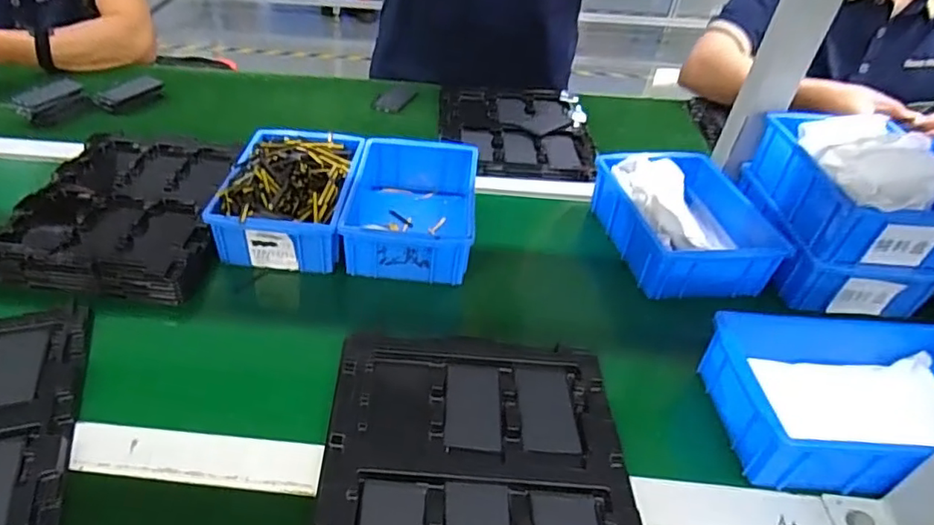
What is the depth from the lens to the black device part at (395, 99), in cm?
93.7
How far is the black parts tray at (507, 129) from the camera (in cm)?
87.5
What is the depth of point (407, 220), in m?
0.629
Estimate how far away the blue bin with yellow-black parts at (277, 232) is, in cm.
65.3
